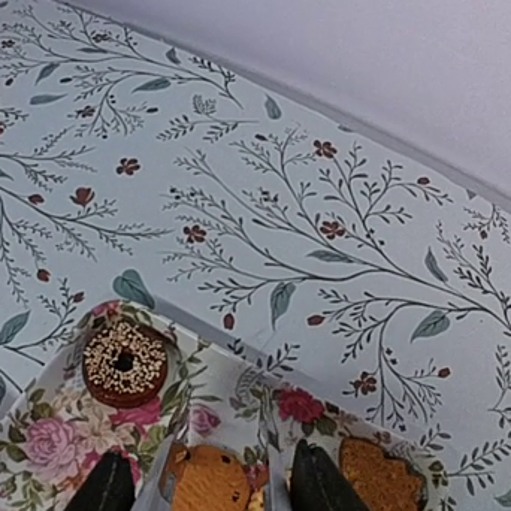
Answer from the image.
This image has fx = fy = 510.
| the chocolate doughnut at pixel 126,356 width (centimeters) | 4 |
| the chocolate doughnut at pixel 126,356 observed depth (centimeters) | 25 |
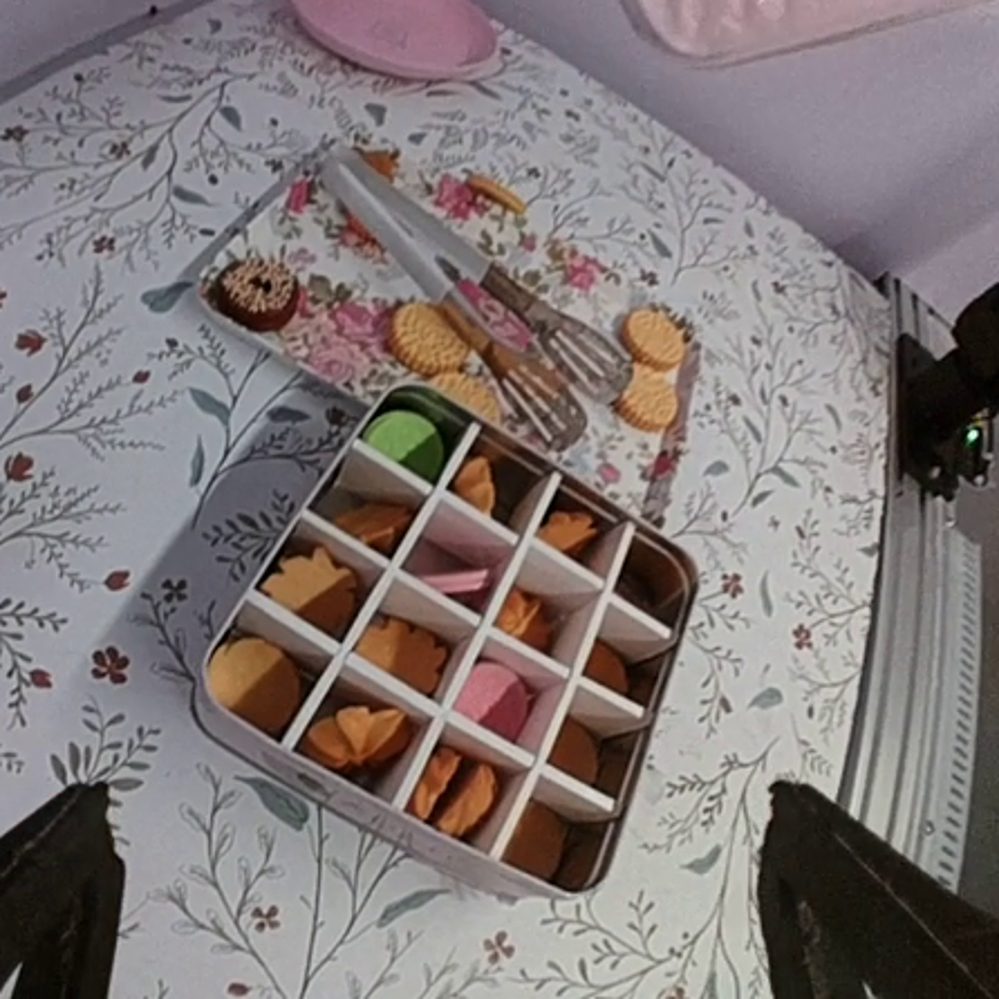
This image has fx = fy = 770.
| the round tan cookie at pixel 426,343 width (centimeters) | 5 |
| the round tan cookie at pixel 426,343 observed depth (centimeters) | 43 |
